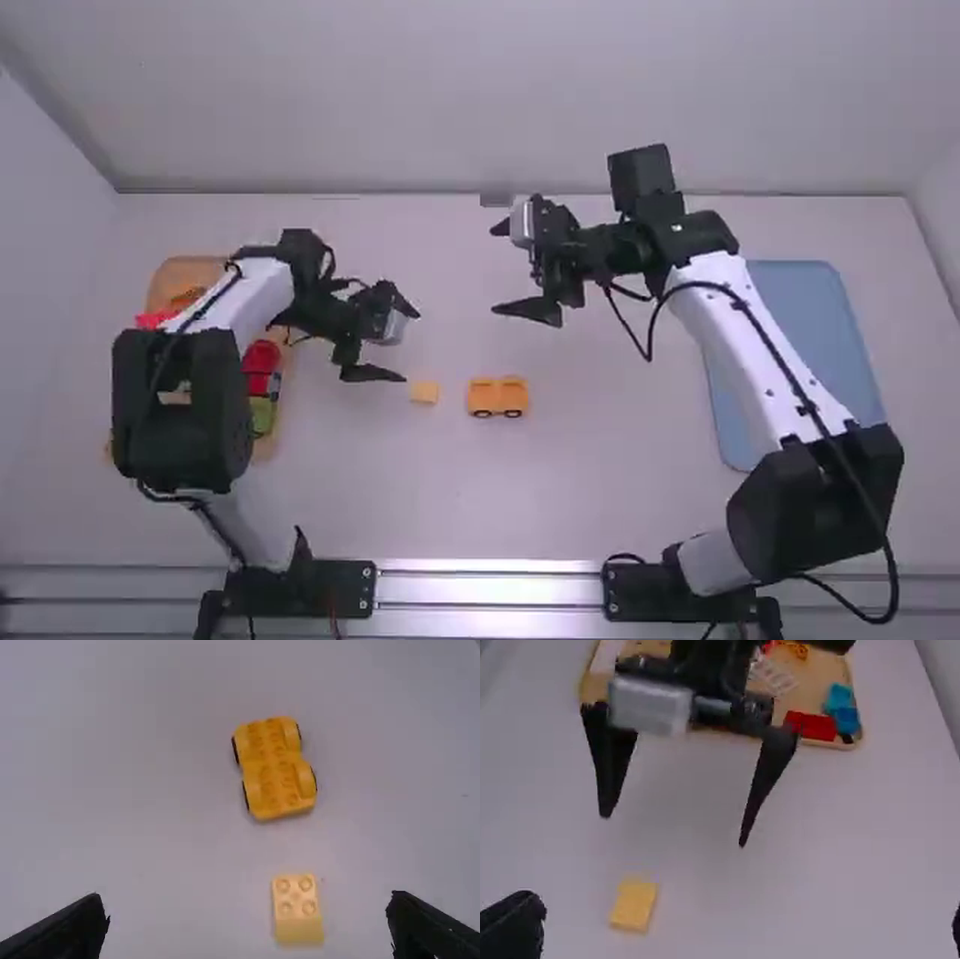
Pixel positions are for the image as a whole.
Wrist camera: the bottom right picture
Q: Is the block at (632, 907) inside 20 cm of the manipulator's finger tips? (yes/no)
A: No
